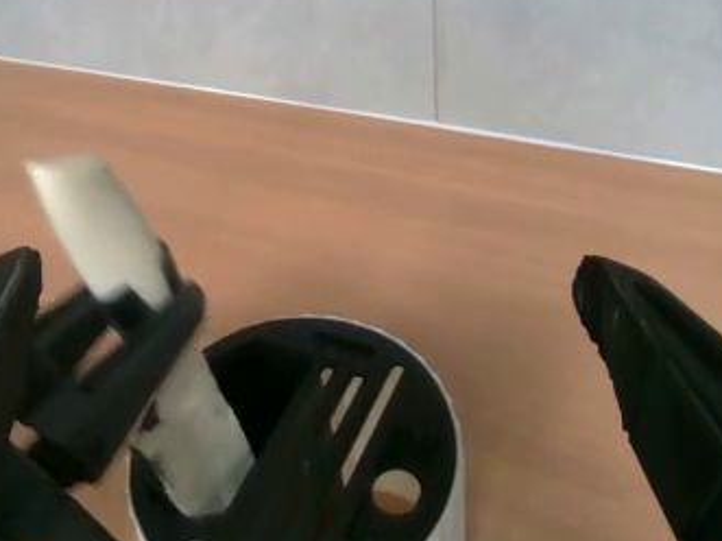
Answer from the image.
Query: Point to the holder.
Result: 308,533
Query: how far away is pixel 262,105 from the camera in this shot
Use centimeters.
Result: I'd say 84.9 cm.
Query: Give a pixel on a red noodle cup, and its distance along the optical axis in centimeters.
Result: I don't see the red noodle cup anywhere in the frame.
